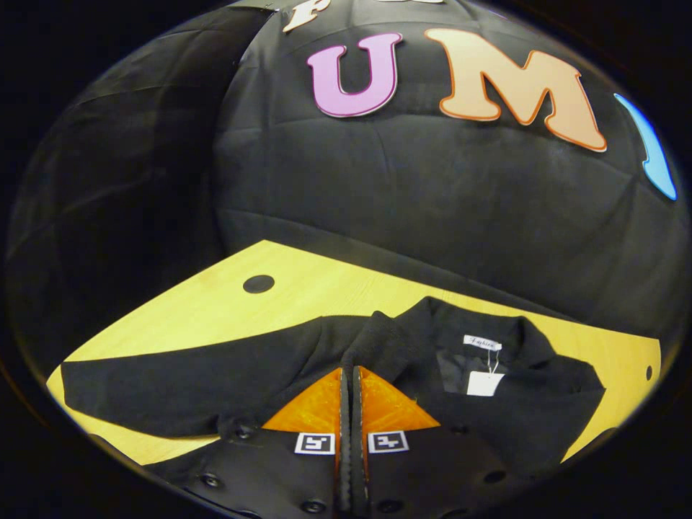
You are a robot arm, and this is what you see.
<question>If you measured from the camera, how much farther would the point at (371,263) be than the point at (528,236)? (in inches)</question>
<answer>~9.5 inches</answer>
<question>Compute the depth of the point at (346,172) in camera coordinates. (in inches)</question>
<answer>~21.0 inches</answer>
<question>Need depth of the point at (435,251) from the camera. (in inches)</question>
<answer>~19.3 inches</answer>
